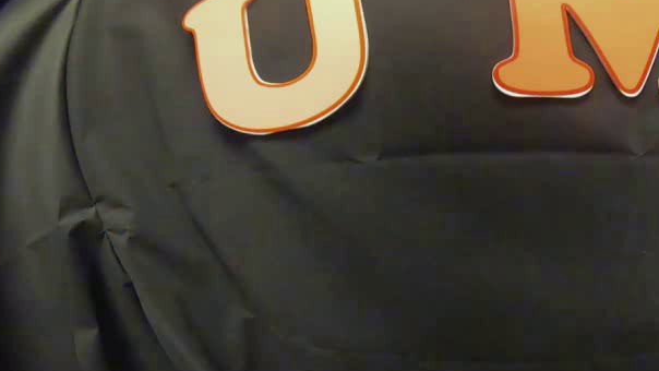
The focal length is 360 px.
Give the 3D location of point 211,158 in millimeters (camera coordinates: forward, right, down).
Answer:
(598, -204, -61)

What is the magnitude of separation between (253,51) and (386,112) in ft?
0.75

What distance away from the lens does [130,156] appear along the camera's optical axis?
61.2 cm

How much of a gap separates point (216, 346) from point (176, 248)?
0.26 metres

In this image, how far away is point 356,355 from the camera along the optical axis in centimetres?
61.2

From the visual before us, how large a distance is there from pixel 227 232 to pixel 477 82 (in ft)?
1.62

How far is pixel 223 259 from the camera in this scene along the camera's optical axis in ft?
2.18

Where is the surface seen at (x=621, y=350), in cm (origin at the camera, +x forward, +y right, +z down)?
(38.9, 48.8, 29.6)

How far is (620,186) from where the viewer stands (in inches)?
13.76

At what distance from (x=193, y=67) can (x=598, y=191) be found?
0.65 m

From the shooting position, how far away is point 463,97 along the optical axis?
404 mm

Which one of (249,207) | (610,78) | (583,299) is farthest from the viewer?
(249,207)

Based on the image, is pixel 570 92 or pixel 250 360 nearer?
pixel 570 92

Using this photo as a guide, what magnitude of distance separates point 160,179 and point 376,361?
1.901 ft

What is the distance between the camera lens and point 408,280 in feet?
1.70

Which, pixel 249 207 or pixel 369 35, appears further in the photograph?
pixel 249 207

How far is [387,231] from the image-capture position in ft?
1.67

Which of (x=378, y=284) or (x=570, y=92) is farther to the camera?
(x=378, y=284)

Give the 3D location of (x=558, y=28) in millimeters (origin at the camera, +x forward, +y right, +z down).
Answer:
(324, 241, -236)

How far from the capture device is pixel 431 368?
0.55 metres

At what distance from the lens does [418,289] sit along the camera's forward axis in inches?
20.35

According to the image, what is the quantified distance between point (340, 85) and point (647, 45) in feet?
1.31

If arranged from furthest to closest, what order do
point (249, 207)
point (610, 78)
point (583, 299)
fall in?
point (249, 207) → point (583, 299) → point (610, 78)
